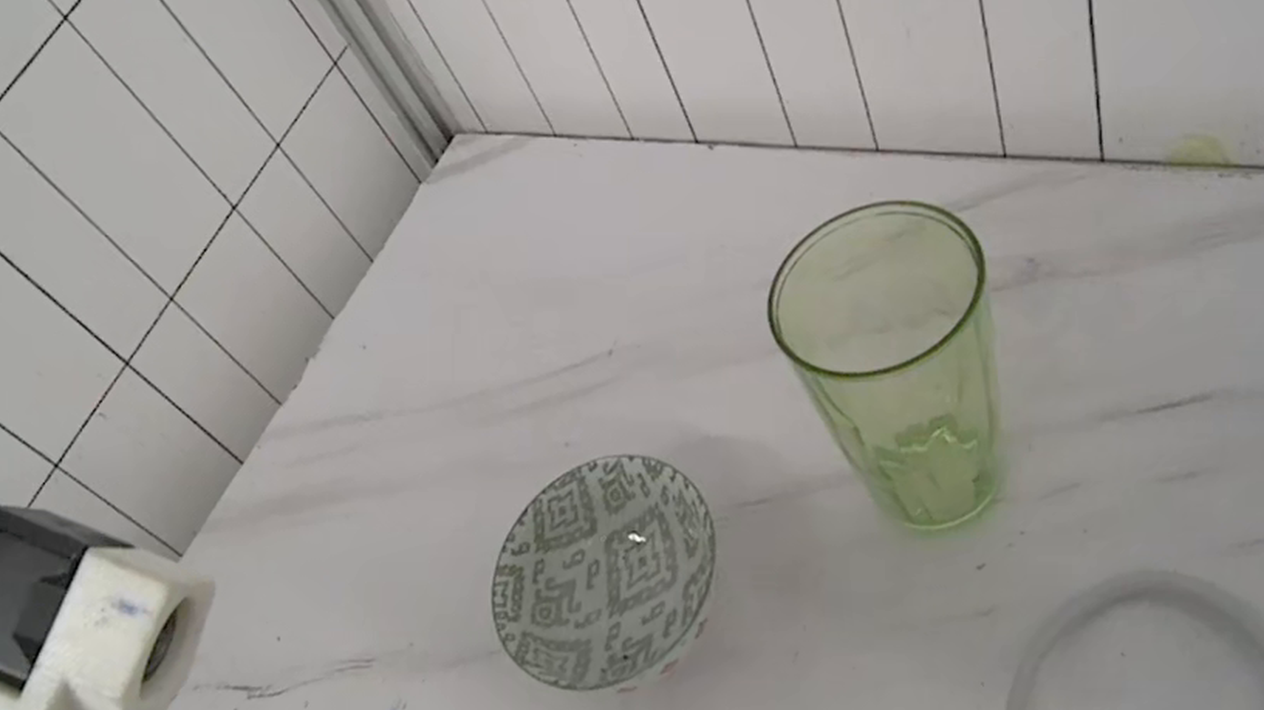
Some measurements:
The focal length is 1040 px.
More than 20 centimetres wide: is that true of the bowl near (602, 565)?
nope
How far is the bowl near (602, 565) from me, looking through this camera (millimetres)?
Roughly 550 millimetres.
